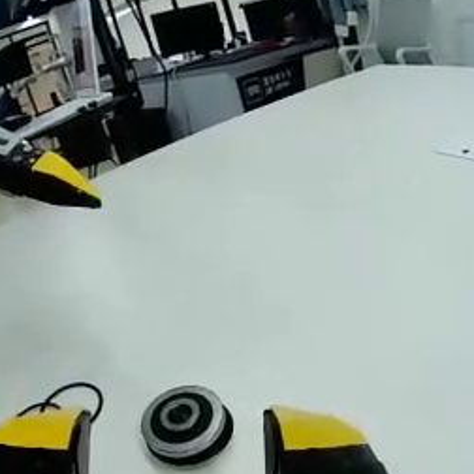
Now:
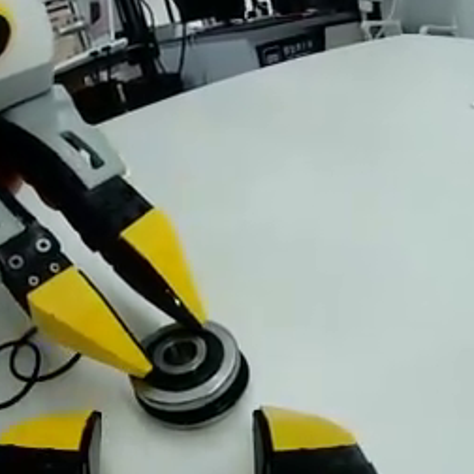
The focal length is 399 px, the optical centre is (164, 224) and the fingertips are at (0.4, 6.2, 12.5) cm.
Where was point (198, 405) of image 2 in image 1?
[196, 451]
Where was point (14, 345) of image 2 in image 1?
[39, 405]
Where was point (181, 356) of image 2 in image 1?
[180, 416]
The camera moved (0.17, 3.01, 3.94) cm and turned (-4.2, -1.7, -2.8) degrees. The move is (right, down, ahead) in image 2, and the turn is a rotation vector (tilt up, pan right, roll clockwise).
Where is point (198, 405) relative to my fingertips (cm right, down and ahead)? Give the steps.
Match in image 1: (196, 451)
Lens distortion: too large to triangulate
Estimated depth ≈ 12.7 cm
Right of the camera ≈ 1.2 cm
Down from the camera ≈ 6.2 cm
Offset = (right, down, depth) − fingertips = (1.2, 6.2, 12.7) − (0.4, 6.2, 12.5) = (0.8, 0.0, 0.2) cm
Between the fingers? yes
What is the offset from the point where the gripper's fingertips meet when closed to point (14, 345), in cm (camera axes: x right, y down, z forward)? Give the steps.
Match in image 1: (39, 405)
Lens distortion: too large to triangulate
Estimated depth ≈ 19.8 cm
Right of the camera ≈ -8.1 cm
Down from the camera ≈ 6.5 cm
Offset = (right, down, depth) − fingertips = (-8.1, 6.5, 19.8) − (0.4, 6.2, 12.5) = (-8.5, 0.3, 7.3) cm
Between the fingers? no
